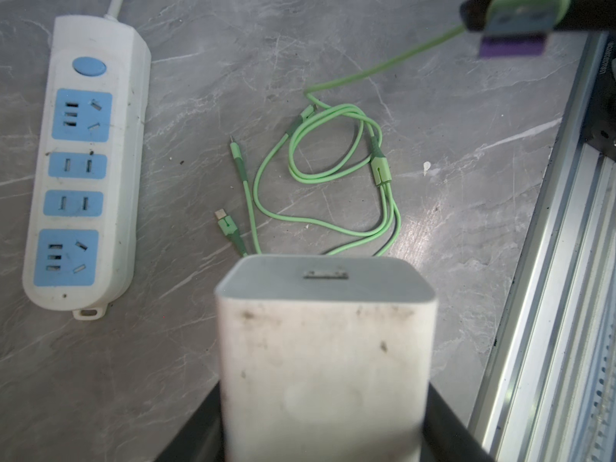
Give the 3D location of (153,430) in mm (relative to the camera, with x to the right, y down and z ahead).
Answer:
(-111, 136, 198)

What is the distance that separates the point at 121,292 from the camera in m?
0.197

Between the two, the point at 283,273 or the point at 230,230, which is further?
the point at 230,230

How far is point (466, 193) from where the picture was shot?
24.2 cm

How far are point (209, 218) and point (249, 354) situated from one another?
0.566 feet

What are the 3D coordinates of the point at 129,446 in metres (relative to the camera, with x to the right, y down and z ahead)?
(-0.127, 0.144, 0.196)

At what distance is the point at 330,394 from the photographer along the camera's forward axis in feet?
0.202

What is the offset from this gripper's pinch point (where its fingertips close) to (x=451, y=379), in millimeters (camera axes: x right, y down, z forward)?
(122, 75, 129)

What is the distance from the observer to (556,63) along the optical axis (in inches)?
10.58

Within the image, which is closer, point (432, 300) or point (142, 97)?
point (432, 300)

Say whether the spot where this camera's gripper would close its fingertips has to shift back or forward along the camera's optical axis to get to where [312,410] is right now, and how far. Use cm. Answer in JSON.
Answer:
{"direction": "back", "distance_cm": 3.3}

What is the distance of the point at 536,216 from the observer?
9.83 inches

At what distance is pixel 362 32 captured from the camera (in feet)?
0.807

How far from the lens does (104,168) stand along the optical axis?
0.183m

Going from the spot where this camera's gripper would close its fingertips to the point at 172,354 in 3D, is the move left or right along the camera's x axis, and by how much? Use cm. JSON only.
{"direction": "left", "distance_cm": 10.8}

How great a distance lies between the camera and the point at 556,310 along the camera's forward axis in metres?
0.243

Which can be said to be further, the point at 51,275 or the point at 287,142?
the point at 287,142

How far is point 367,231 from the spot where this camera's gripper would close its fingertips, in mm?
148

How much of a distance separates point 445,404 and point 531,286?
0.246 meters

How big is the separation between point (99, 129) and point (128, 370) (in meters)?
0.162

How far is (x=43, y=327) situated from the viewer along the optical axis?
19.7cm

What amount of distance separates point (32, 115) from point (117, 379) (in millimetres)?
197

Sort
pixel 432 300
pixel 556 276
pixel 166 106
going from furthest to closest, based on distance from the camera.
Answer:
pixel 556 276
pixel 166 106
pixel 432 300

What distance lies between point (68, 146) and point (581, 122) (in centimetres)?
47.4

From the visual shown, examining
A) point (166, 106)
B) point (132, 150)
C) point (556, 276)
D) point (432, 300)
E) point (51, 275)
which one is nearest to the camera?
point (432, 300)

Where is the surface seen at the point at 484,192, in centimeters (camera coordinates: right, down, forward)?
(17.6, -3.6, 24.5)

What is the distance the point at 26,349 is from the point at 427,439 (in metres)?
0.262
